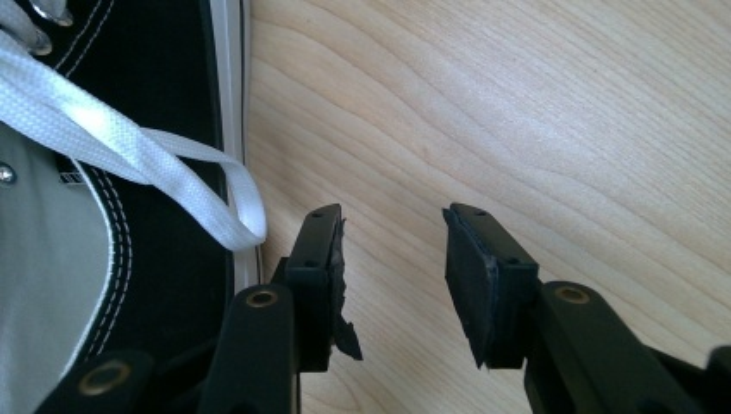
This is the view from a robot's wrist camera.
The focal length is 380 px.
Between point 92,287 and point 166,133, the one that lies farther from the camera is point 92,287.
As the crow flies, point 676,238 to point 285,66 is 17.2 cm.
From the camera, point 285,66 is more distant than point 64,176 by 2.9 cm.
